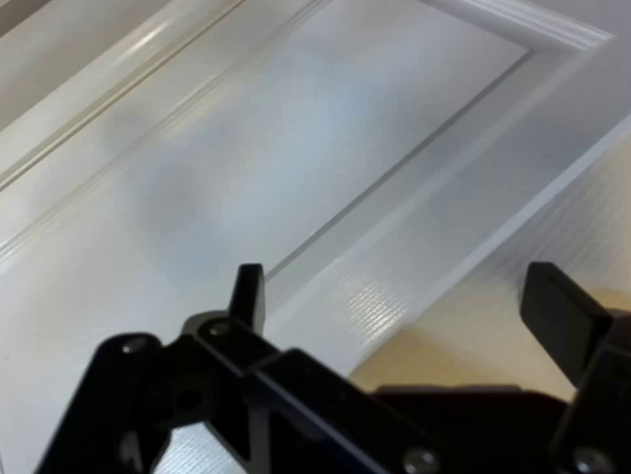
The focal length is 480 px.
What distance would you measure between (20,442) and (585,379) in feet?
1.404

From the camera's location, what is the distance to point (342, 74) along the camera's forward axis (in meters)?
0.490

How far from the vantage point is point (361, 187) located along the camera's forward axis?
0.408m

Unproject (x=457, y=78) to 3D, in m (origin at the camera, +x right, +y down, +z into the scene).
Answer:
(0.128, -0.143, 0.439)

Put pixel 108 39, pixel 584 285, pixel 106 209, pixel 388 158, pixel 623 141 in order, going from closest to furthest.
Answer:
pixel 584 285, pixel 623 141, pixel 388 158, pixel 106 209, pixel 108 39

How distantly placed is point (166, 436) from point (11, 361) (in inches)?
15.67

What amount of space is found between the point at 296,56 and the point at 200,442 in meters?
0.397

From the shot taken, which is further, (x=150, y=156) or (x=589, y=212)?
(x=150, y=156)

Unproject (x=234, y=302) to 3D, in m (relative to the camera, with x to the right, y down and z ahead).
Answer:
(-0.022, 0.018, 0.131)

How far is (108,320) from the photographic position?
0.420m

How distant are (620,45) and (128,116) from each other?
0.501m

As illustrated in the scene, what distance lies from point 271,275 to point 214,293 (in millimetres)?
51

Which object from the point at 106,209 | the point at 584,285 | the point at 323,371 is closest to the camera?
the point at 323,371

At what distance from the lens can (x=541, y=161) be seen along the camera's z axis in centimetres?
36.6

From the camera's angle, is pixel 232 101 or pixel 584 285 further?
pixel 232 101

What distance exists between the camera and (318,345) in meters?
0.346

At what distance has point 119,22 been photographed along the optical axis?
682mm

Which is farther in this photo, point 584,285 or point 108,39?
point 108,39

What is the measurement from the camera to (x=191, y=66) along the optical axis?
57.9cm

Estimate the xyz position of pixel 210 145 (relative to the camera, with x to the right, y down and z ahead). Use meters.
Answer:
(-0.109, -0.095, 0.498)

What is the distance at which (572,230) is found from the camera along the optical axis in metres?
0.331

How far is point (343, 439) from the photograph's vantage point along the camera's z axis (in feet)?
0.246

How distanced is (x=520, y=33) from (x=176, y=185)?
357mm
